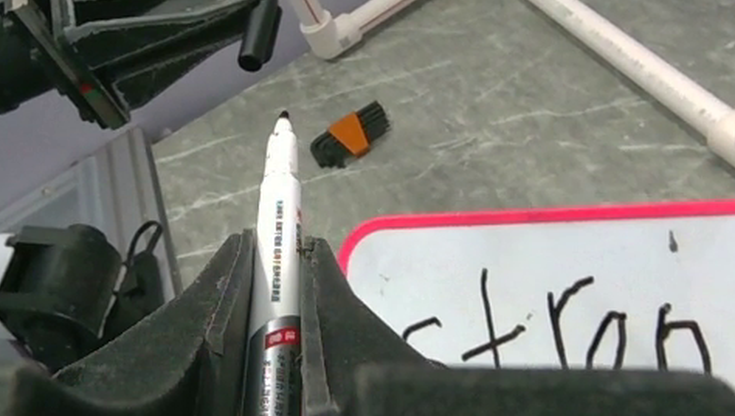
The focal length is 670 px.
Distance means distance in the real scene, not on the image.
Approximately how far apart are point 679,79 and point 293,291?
0.457 m

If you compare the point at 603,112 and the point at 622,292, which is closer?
the point at 622,292

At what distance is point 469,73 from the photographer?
61.8 cm

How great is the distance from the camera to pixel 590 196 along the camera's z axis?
1.654ft

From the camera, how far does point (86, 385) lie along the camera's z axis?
0.225 feet

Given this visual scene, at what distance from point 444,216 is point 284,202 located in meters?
0.164

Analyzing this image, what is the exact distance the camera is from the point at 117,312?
1.635ft

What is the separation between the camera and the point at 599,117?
1.769ft

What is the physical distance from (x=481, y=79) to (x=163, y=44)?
38.0 cm

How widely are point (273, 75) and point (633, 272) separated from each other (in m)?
0.526

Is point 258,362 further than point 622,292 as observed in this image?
No

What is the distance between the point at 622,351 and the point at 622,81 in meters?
0.335

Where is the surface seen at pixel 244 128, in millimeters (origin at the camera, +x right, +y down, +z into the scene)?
(-130, -84, 691)

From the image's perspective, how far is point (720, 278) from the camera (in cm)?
26.2

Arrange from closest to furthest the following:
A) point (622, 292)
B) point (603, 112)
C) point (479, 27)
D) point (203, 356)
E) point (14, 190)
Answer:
point (203, 356), point (622, 292), point (603, 112), point (479, 27), point (14, 190)

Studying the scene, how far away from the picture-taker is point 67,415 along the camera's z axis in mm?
41

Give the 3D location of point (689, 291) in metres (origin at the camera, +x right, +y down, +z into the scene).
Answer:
(0.120, 0.031, 0.266)

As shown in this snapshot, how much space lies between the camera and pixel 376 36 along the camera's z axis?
69.8 centimetres

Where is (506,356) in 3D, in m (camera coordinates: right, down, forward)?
(0.057, 0.061, 0.292)

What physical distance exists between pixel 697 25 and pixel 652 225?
1.186 ft

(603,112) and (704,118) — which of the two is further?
(603,112)

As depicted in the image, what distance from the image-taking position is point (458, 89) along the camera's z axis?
612 mm

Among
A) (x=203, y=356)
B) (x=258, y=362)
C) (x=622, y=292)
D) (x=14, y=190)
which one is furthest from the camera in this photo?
(x=14, y=190)
